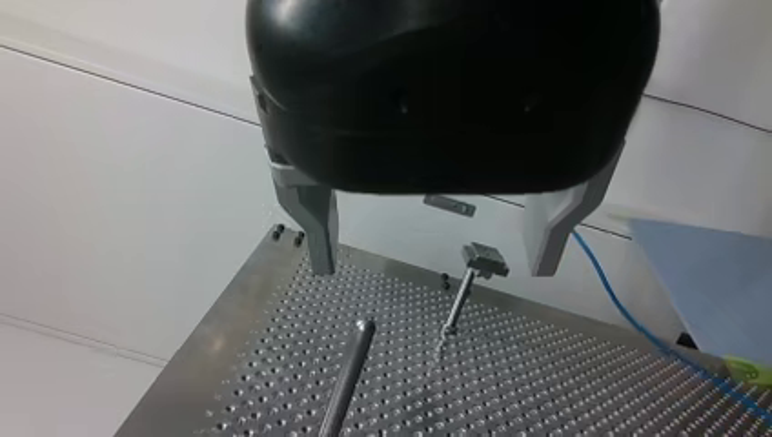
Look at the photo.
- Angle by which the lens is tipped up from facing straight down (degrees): 70
